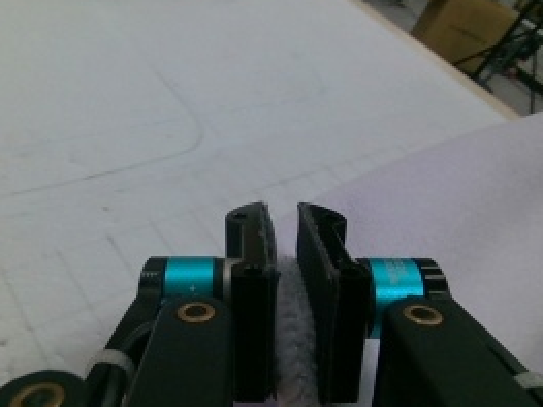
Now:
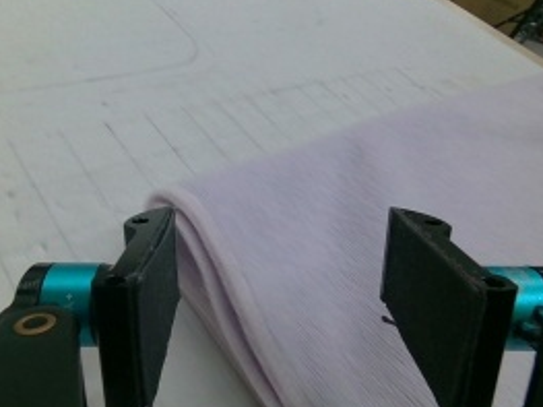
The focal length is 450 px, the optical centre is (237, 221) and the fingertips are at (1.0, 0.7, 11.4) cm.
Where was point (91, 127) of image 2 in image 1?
[92, 241]
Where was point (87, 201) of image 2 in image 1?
[90, 345]
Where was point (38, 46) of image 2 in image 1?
[31, 134]
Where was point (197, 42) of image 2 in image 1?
[200, 121]
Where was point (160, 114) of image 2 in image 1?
[166, 220]
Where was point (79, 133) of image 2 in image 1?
[79, 250]
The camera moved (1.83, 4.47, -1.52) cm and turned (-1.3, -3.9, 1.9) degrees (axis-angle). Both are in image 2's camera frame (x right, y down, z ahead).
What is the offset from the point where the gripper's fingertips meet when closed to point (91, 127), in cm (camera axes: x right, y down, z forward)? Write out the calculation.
Match in image 1: (92, 241)
Lens distortion: small
Corrected for the turn = (92, 241) rotated by (1.3, 3.9, -1.9) degrees = (126, 235)
Parallax in y = 235 - 127 = 108 px
Pixels from centre = 235 - 221 = 14 px
Depth = (focal length × move down - pixels from centre × move ahead) / parallax = (450 × 4.47 - 14 × (-1.52)) / 108 = (2011.5 - (-21.28)) / 108 = 2032.78 / 108 = 18.8 cm
Right of the camera = (x - centre x) × depth / focal length = (91 - 237) × 18.8 / 450 = -6.1 cm
Down from the camera = (y - centre y) × depth / focal length = (127 - 221) × 18.8 / 450 = -3.9 cm
Offset = (right, down, depth) - fingertips = (-6.1, -3.9, 18.8) - (1.0, 0.7, 11.4) = (-7.1, -4.6, 7.4) cm
Between the fingers? no
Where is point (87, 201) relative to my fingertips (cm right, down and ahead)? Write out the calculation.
Match in image 1: (90, 345)
Lens distortion: small
Corrected for the turn = (90, 345) rotated by (1.3, 3.9, -1.9) degrees = (128, 336)
Parallax in y = 336 - 201 = 135 px
Pixels from centre = 336 - 221 = 115 px
Depth = (focal length × move down - pixels from centre × move ahead) / parallax = (450 × 4.47 - 115 × (-1.52)) / 135 = (2011.5 - (-174.8)) / 135 = 2186.3 / 135 = 16.2 cm
Right of the camera = (x - centre x) × depth / focal length = (87 - 237) × 16.2 / 450 = -5.4 cm
Down from the camera = (y - centre y) × depth / focal length = (201 - 221) × 16.2 / 450 = -0.7 cm
Offset = (right, down, depth) - fingertips = (-5.4, -0.7, 16.2) - (1.0, 0.7, 11.4) = (-6.4, -1.4, 4.8) cm
Between the fingers? no
